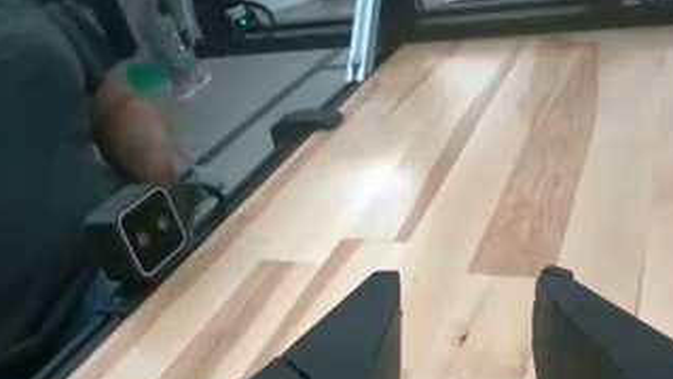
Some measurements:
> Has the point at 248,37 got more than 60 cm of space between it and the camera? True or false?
True
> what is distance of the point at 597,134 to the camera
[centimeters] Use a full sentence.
The depth of the point at 597,134 is 46.8 cm.
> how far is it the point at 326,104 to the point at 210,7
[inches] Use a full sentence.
Taking depth into account, the point at 326,104 and the point at 210,7 are 10.5 in apart.
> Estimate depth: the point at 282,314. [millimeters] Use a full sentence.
The point at 282,314 lies at roughly 376 mm from the camera.
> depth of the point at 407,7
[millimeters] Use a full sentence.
From the viewpoint of this photo, the point at 407,7 is 742 mm away.
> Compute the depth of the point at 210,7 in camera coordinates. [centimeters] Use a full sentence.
The camera sees the point at 210,7 at a depth of 81.3 cm.
